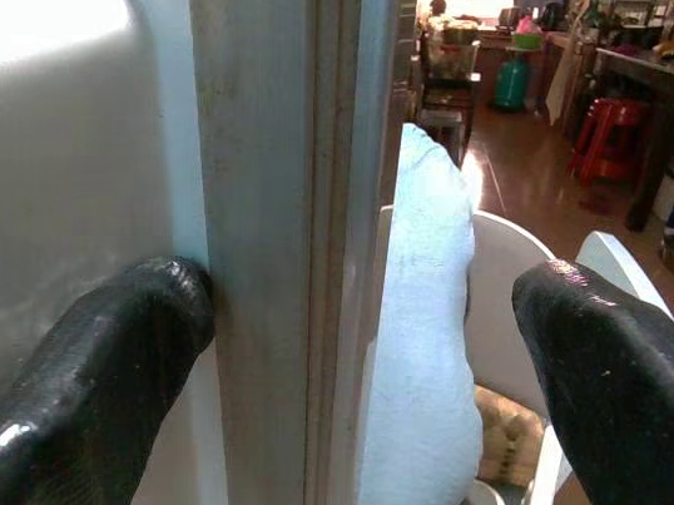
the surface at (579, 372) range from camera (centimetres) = 8.1
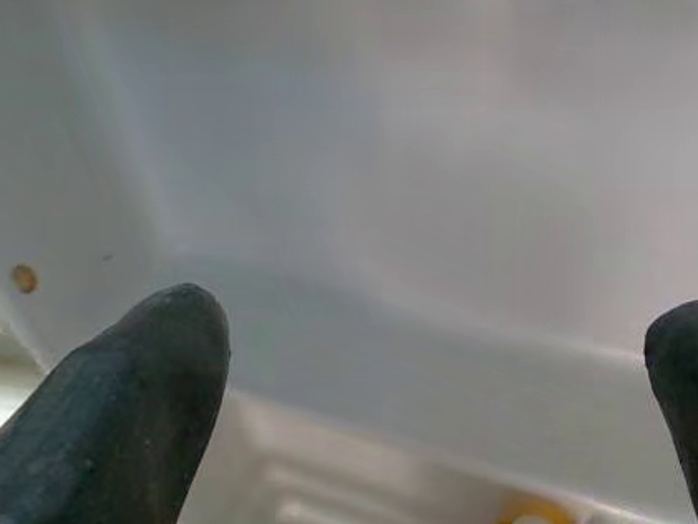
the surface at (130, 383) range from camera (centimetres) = 7.0
